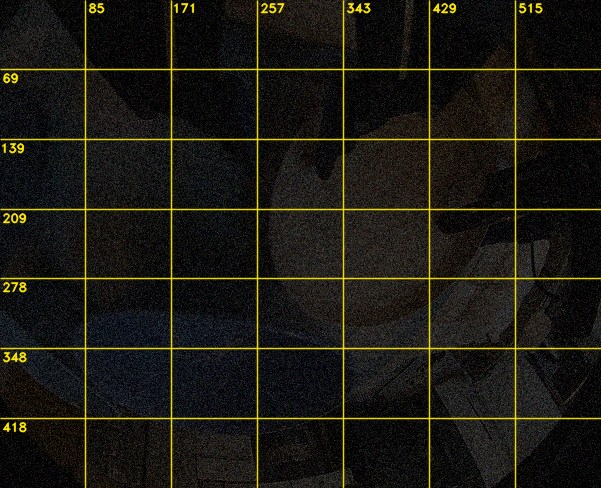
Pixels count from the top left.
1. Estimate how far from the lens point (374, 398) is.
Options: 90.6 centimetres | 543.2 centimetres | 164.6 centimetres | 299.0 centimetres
164.6 centimetres
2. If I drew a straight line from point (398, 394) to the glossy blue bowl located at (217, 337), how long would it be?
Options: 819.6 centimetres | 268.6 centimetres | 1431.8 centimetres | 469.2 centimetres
268.6 centimetres
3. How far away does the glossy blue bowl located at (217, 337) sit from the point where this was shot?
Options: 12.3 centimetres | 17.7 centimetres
17.7 centimetres
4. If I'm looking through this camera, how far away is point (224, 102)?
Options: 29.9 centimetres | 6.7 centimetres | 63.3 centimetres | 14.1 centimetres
6.7 centimetres
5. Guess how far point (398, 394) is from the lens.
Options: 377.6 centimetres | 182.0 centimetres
182.0 centimetres
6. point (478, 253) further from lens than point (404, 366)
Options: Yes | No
No
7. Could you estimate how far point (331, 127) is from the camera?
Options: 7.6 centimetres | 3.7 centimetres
7.6 centimetres
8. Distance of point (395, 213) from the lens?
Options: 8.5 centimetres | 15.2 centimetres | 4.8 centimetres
15.2 centimetres
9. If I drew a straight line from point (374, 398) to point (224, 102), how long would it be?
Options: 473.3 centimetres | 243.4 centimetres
243.4 centimetres
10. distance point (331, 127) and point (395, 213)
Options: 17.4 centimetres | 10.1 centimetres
10.1 centimetres
